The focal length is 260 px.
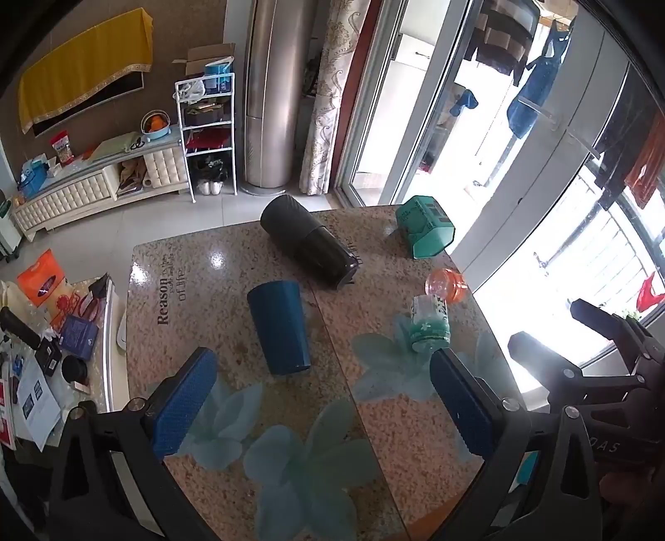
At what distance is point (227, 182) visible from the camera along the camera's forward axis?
4.995 ft

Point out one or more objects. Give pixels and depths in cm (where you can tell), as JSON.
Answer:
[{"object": "green-labelled jar", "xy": [430, 318], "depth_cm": 35.4}, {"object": "cluttered side table", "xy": [50, 346]}, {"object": "teal hexagonal box", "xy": [424, 228], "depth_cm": 43.6}, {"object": "orange-capped clear jar", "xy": [447, 285]}, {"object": "black cylinder", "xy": [310, 244], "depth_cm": 39.4}, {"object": "dark blue cup", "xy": [279, 327], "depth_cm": 30.6}]

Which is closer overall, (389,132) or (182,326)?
(182,326)

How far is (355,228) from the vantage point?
51.3cm

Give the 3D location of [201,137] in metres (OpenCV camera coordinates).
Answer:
(-0.775, -0.863, 1.267)

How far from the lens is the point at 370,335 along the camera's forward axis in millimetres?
388

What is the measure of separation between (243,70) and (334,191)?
101.9 cm

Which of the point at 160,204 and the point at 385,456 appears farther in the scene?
the point at 160,204

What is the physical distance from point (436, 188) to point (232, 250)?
5.957ft

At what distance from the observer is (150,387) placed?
0.905ft

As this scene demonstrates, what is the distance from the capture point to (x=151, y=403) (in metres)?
0.063

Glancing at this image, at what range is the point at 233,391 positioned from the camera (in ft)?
0.998

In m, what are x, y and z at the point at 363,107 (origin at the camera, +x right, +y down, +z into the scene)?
(0.208, -0.983, 1.244)

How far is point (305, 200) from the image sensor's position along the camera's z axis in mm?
1601

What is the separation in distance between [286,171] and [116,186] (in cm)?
124.0

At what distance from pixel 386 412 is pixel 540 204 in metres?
0.629

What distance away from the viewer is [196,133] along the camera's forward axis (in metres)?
1.282

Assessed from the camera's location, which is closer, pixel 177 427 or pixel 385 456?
pixel 177 427
